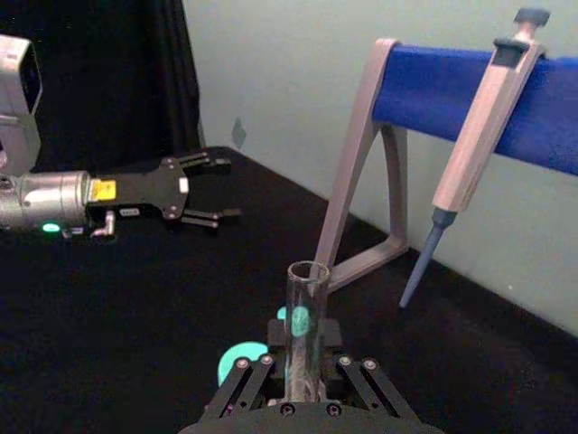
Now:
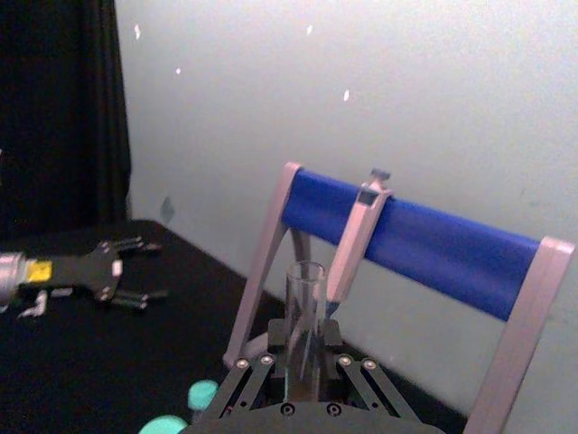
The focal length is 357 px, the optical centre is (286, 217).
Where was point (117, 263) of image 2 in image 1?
[183, 180]
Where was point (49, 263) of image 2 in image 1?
[113, 181]
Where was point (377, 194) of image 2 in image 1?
[525, 48]
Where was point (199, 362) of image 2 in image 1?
[280, 287]
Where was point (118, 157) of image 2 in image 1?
[185, 82]
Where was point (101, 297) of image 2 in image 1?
[169, 216]
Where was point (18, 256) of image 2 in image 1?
[81, 174]
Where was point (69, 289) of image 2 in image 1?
[136, 209]
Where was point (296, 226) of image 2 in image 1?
[392, 122]
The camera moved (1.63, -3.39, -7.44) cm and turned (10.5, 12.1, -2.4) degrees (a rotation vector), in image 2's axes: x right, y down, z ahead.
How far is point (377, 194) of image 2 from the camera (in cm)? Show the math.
Match in image 1: (525, 48)
Lens distortion: small
With the camera's turn undone = (525, 48) rotated by (-10.5, -12.1, 2.4) degrees = (422, 142)
Shift in y = 142 - 194 = -52 px
Pixels from centre = 142 - 217 = -75 px
Depth = (focal length * move down - pixels from centre * move ahead) / shift = (357 * (-3.39) - (-75) * (-7.44)) / (-52) = (-1210.23 - 558) / (-52) = -1768.23 / (-52) = 34.0 cm
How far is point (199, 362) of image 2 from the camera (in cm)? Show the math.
Match in image 1: (280, 287)
Lens distortion: small
With the camera's turn undone = (280, 287) rotated by (-10.5, -12.1, 2.4) degrees = (196, 360)
Shift in x = 196 - 199 = -3 px, too small to triangulate
Estimated depth ~ 47.5 cm
